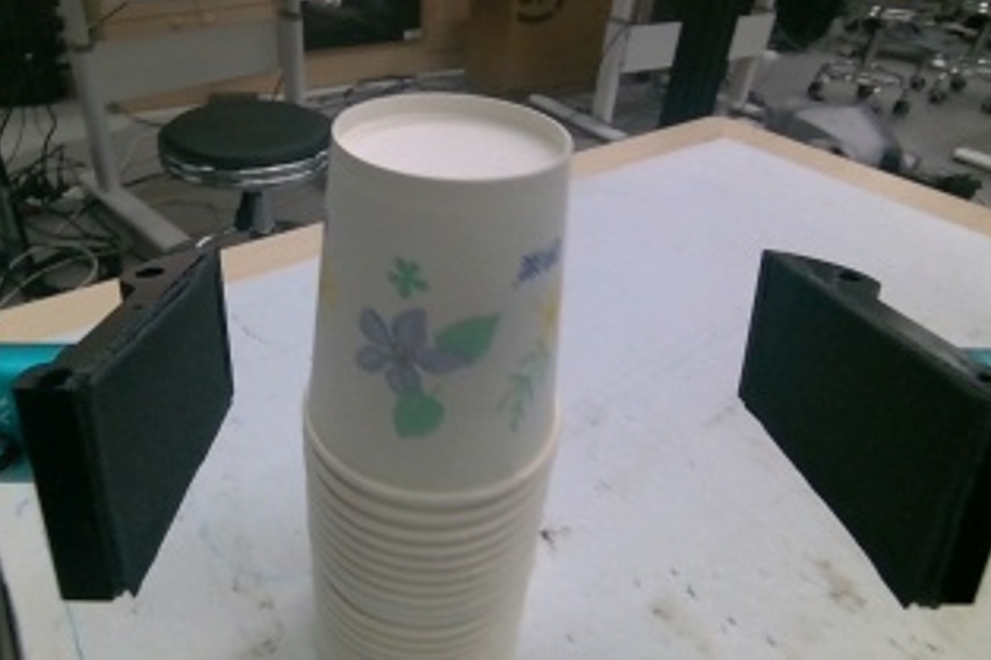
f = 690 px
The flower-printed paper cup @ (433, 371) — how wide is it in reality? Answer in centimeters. 5.5
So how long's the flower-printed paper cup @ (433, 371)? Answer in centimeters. 9.7
